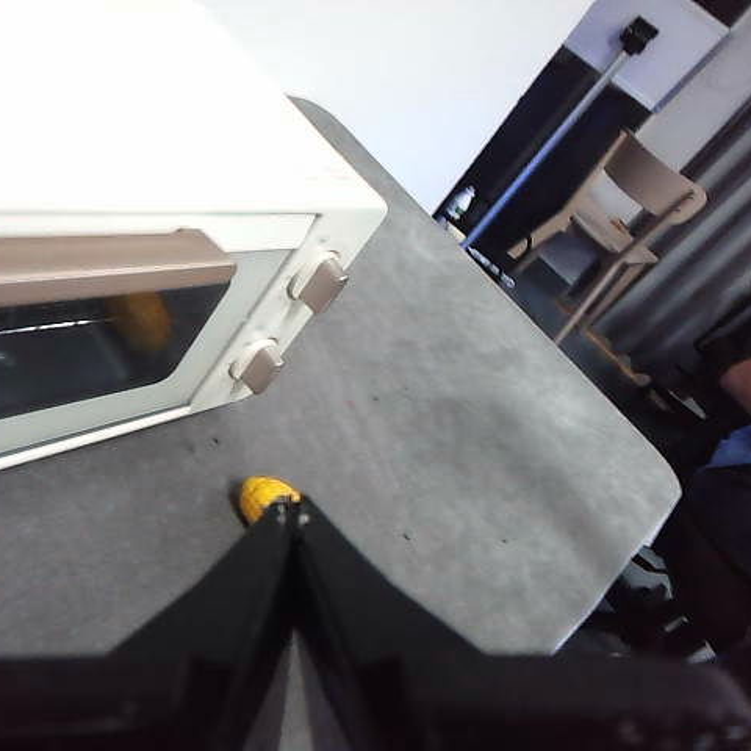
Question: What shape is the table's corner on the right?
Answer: Rounded

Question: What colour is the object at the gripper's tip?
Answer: Yellow

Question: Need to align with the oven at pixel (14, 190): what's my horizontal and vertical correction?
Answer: left by 3.7 inches, up by 1.8 inches

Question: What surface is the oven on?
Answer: It is on a grey tabletop.

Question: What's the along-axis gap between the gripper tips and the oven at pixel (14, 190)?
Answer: roughly 5.5 inches

